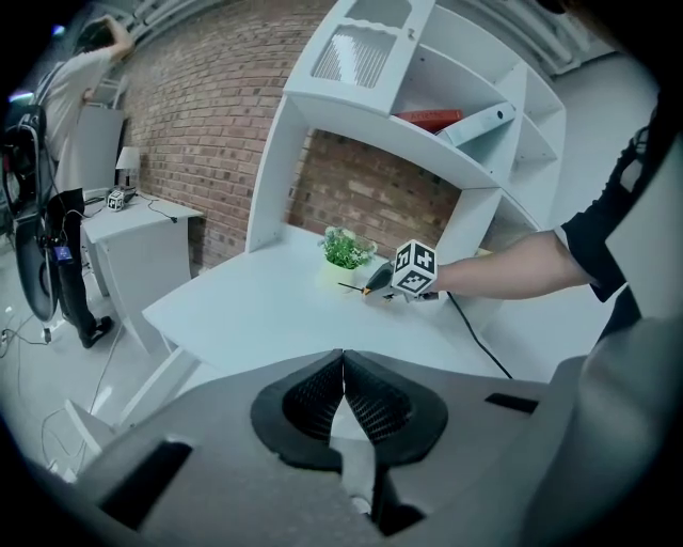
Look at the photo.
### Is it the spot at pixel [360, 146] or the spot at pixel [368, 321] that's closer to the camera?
the spot at pixel [368, 321]

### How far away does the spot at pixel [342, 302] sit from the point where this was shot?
about 0.450 m

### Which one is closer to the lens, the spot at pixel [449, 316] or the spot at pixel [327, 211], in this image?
the spot at pixel [449, 316]

